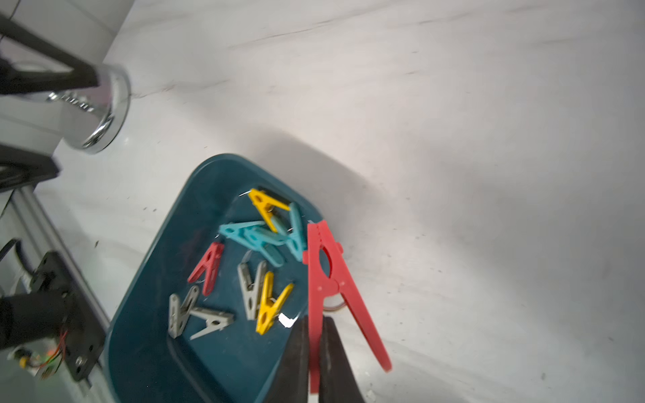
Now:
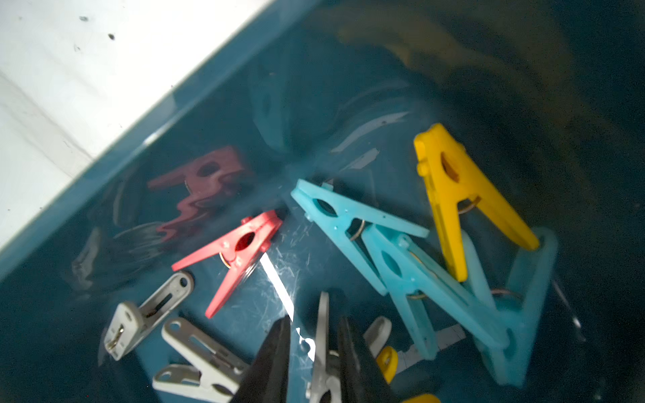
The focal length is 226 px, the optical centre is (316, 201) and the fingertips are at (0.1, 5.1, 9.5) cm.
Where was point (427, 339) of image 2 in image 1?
[273, 258]
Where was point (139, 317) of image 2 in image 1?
[180, 310]
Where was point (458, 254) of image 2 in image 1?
[271, 223]
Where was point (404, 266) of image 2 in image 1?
[256, 236]
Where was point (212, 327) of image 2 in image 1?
[209, 303]
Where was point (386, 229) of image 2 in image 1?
[249, 227]
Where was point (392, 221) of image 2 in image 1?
[250, 223]
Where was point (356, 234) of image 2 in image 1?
[241, 234]
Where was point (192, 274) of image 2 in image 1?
[198, 284]
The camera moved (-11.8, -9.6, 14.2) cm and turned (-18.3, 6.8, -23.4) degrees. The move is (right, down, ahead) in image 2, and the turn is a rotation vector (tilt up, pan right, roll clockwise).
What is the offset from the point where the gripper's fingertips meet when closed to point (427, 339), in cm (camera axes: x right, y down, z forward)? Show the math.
Same point in image 1: (273, 258)
Lens distortion: small
Corrected for the turn = (273, 258) rotated by (18.3, -6.8, 23.4) degrees = (241, 160)
Disparity in x = 241 − 427 = -186 px
Pixels from centre = 241 − 316 = -75 px
Depth = (focal length × move right − pixels from centre × move ahead) ÷ disparity = (226 × (-11.8) − (-75) × 14.2) ÷ (-186) = (-2666.8 − (-1065)) ÷ (-186) = -1601.8 ÷ (-186) = 8.6 cm
Right of the camera ≈ 4.3 cm
Down from the camera ≈ 4.9 cm
Offset = (right, down, depth) − fingertips = (4.3, 4.9, 8.6) − (0.1, 5.1, 9.5) = (4.2, -0.2, -0.9) cm
Between the fingers? maybe
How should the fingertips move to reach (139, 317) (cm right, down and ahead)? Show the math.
Same point in image 1: (180, 310)
Lens distortion: small
Corrected for the turn = (180, 310) rotated by (18.3, -6.8, 23.4) degrees = (131, 170)
Disparity in y = 170 − 317 = -147 px
Pixels from centre = 170 − 201 = -31 px
Depth = (focal length × move down − pixels from centre × move ahead) ÷ disparity = (226 × (-9.6) − (-31) × 14.2) ÷ (-147) = (-2169.6 − (-440.2)) ÷ (-147) = -1729.4 ÷ (-147) = 11.8 cm
Right of the camera ≈ -9.3 cm
Down from the camera ≈ 5.7 cm
Offset = (right, down, depth) − fingertips = (-9.3, 5.7, 11.8) − (0.1, 5.1, 9.5) = (-9.4, 0.6, 2.3) cm
Between the fingers? no
